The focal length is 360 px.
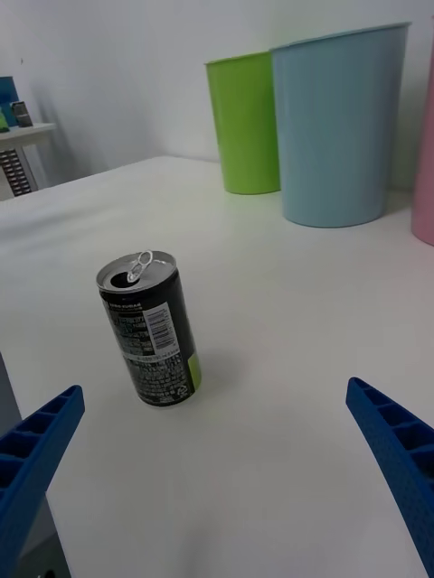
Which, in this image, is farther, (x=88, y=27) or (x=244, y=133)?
(x=88, y=27)

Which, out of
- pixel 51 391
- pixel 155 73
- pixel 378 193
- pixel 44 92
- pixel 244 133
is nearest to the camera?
pixel 51 391

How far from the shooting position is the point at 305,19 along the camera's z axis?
1.929 ft

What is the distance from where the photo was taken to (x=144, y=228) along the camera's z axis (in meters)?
0.590

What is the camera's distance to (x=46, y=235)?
63.3cm

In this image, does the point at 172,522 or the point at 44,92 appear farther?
the point at 44,92

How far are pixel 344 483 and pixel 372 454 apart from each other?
0.026 metres

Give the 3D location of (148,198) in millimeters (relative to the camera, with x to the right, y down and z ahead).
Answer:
(-135, -195, 742)

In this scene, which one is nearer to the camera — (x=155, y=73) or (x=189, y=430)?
(x=189, y=430)

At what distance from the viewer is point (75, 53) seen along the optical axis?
1360mm

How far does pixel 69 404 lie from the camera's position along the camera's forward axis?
13.3 centimetres

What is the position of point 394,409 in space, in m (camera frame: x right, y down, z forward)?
(0.063, 0.041, 0.121)

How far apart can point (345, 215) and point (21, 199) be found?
80.5 cm

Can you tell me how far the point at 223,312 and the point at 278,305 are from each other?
54 millimetres

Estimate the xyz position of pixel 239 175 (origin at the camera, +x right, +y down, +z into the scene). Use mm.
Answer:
(48, -214, 656)

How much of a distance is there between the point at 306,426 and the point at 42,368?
23.3 centimetres

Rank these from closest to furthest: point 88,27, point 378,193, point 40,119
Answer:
point 378,193 < point 88,27 < point 40,119

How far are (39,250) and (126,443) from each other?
1.443 feet

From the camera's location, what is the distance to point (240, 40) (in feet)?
2.341

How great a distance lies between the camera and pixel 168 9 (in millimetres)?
837

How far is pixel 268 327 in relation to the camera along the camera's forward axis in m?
0.323

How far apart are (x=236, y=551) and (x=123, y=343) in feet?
0.436

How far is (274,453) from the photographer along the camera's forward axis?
0.216m
